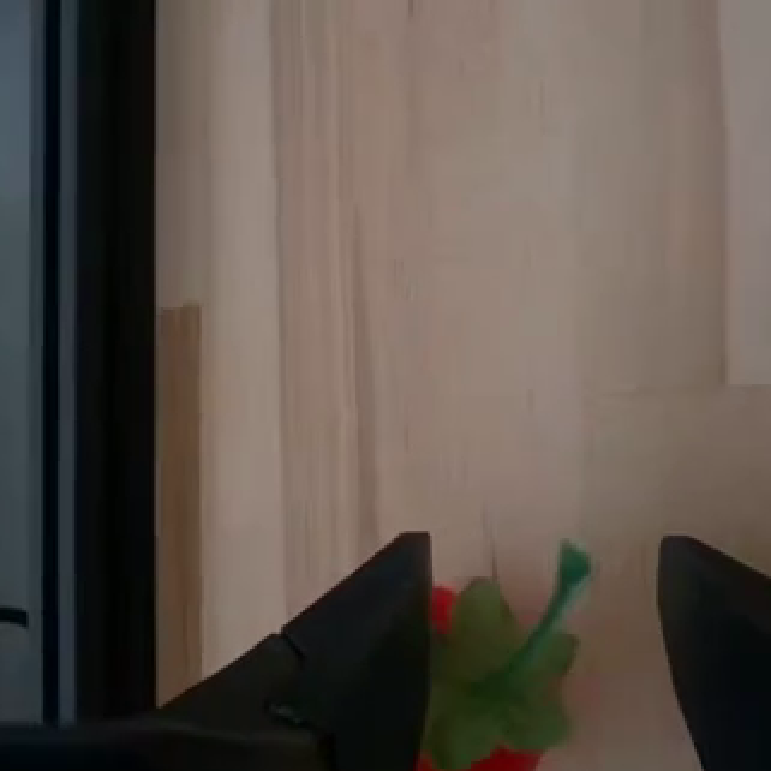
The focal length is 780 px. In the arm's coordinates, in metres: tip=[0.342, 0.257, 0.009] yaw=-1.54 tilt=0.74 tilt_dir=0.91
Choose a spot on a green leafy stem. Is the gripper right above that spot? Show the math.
Green leafy stem: at (488, 719)
Going straight down, the gripper lands at: (599, 567)
Error right in the picture ~ -0.004 m
Error up in the picture ~ -0.018 m
Picture right, in the arm's axes = (cos(yaw), sin(yaw)) = (cos(-1.54), sin(-1.54)) = (0.031, -1.000)
Picture up, in the arm's axes = (-sin(yaw), cos(yaw)) = (1.000, 0.031)
Move = error right * picture right + error up * picture up = -0.004 * (0.031, -1.000) + (-0.018) * (1.000, 0.031) = (-0.018, 0.003) m
Goal = tip + move = (0.342, 0.257) + (-0.018, 0.003) = (0.324, 0.260) m
Length of the move = sqrt((-0.018)**2 + 0.003**2) = 0.018 m
Lined up (within 0.02 m)? 0.018 < 0.02, so yes
